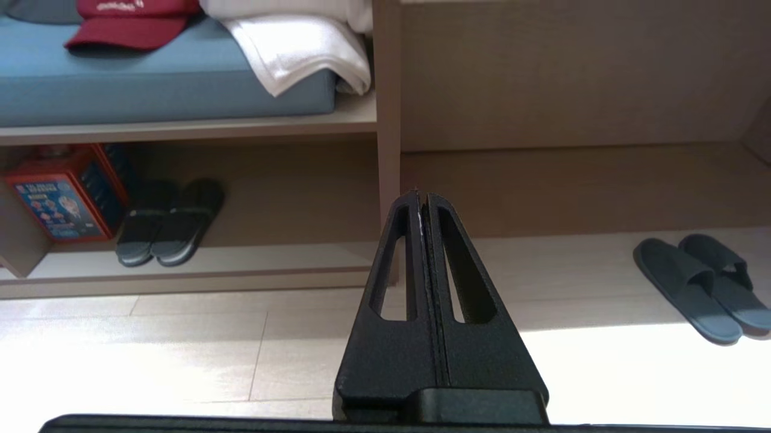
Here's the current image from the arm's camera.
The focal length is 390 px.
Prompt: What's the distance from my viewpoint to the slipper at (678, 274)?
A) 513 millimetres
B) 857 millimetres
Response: B

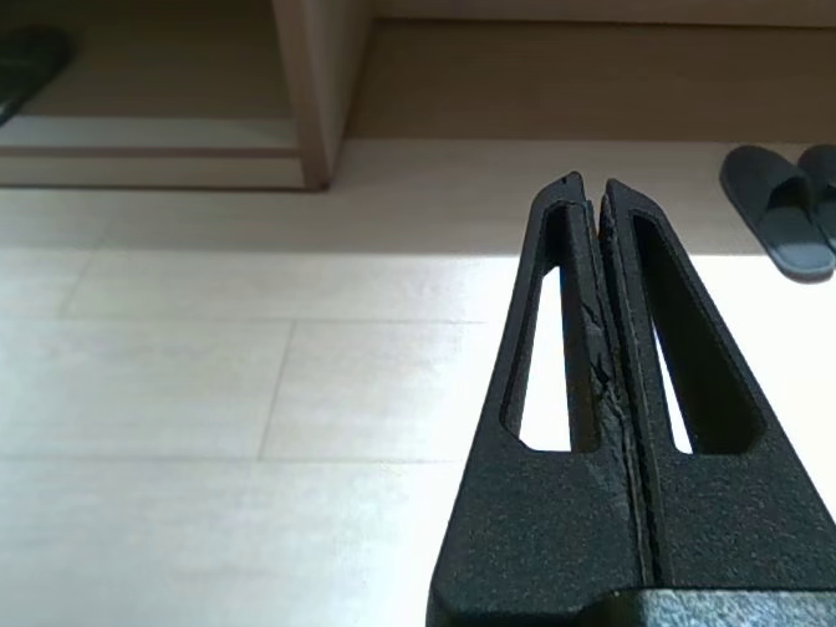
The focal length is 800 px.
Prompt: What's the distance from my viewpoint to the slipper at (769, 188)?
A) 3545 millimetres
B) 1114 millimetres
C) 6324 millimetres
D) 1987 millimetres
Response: B

